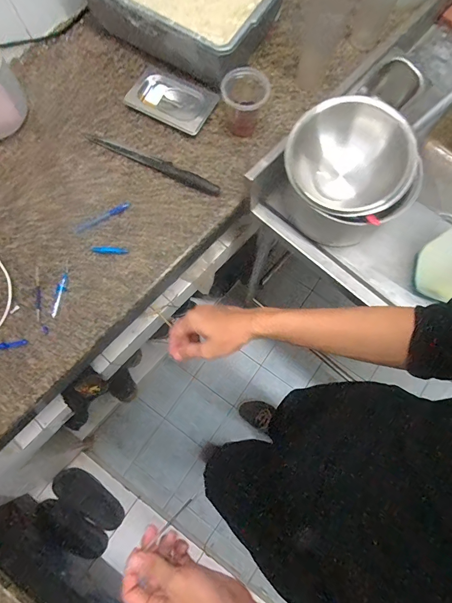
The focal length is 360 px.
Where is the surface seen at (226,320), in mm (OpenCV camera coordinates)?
(1, 26, 492)

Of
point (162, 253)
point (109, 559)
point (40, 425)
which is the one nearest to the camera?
point (162, 253)

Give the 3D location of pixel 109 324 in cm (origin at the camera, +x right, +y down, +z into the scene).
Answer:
(-21.6, 4.3, 66.0)

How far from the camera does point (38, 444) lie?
125.8 centimetres

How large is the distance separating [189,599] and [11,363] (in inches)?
19.18

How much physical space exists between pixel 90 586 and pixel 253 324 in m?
1.237

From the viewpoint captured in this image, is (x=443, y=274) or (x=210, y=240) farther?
(x=210, y=240)

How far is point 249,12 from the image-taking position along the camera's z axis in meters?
0.666

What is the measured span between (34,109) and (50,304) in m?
0.428

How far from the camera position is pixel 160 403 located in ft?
4.692

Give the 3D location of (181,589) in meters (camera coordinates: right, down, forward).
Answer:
(-0.045, 0.291, 0.363)

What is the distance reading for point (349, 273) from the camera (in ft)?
2.300

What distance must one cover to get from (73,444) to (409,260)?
126.5 centimetres

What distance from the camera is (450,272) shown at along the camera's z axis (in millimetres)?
614

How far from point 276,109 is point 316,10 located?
0.294 metres

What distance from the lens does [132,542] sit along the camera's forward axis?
4.141 ft

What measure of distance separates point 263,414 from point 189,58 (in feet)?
3.706

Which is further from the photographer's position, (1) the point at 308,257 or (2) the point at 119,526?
(2) the point at 119,526

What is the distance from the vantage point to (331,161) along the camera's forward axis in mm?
649

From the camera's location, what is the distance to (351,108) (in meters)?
0.597

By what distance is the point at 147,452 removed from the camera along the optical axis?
4.562 feet

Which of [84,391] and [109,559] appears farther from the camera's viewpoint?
[109,559]

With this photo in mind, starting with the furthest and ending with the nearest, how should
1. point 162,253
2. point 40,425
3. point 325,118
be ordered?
point 40,425 > point 162,253 > point 325,118
